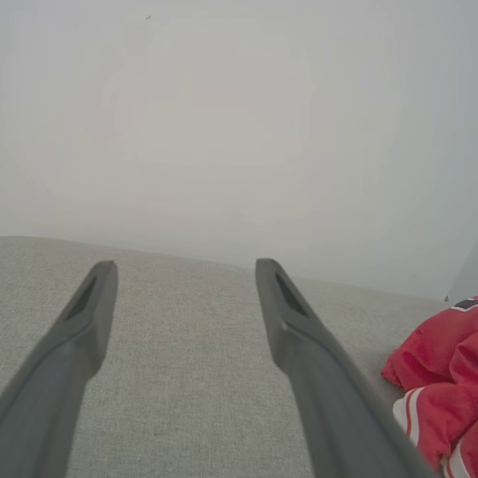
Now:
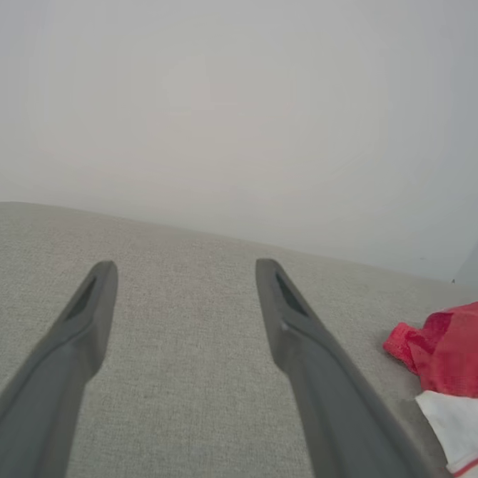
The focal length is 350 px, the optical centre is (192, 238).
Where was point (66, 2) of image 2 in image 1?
[64, 44]
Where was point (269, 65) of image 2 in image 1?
[259, 99]
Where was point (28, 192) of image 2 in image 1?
[27, 225]
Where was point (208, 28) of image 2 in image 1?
[200, 66]
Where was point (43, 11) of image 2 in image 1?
[42, 53]
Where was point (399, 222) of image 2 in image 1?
[390, 243]
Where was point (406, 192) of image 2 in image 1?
[395, 214]
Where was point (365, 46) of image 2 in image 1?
[349, 78]
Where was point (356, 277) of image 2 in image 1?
[352, 302]
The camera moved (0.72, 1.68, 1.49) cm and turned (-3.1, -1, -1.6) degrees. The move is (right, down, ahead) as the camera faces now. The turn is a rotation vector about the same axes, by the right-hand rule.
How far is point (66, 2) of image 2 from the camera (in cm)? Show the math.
Match in image 1: (64, 44)
Lens distortion: too large to triangulate
Depth ≈ 55.9 cm
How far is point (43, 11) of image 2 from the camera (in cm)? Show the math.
Match in image 1: (42, 53)
Lens distortion: too large to triangulate
Depth ≈ 56.5 cm
